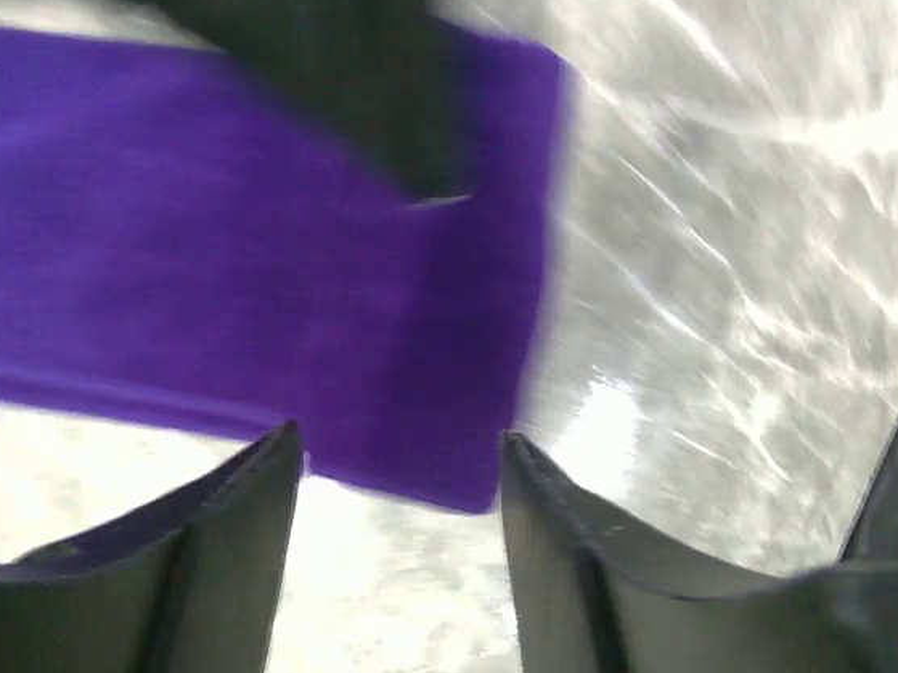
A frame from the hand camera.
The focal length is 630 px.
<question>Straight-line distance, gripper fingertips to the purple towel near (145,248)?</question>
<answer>6.4 inches</answer>
